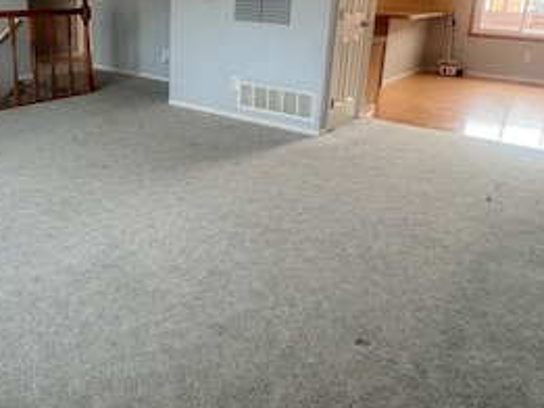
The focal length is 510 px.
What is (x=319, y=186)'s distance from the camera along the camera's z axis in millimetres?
3401

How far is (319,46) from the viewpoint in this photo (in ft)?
13.9

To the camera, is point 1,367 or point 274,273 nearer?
point 1,367

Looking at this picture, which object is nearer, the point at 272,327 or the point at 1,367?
the point at 1,367

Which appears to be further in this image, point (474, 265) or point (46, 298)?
point (474, 265)

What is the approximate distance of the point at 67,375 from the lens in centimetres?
170

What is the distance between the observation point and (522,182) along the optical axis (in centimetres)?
372

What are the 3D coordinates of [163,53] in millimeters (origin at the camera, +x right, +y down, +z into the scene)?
(-1458, -2019, 6419)

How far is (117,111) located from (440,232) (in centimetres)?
327

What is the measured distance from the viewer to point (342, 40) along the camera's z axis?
4.44 metres

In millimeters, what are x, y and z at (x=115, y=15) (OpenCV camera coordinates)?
(-2188, -2633, 6615)

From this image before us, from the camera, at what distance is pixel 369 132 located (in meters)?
4.68

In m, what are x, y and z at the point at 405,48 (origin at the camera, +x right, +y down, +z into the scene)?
(1.88, -2.32, 7.49)

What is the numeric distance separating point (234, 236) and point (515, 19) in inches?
265

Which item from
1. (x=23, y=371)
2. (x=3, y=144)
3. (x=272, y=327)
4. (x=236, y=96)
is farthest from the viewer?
(x=236, y=96)

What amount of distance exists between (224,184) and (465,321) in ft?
5.43

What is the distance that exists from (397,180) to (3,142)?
9.70 feet

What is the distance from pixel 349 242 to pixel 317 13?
2291 millimetres

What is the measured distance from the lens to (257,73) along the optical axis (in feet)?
15.1

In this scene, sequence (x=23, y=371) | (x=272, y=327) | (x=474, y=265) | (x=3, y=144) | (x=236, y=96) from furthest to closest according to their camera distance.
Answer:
(x=236, y=96) → (x=3, y=144) → (x=474, y=265) → (x=272, y=327) → (x=23, y=371)

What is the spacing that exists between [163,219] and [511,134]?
3549mm

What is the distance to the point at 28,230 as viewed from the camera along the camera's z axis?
100 inches

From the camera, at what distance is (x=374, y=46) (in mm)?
5166
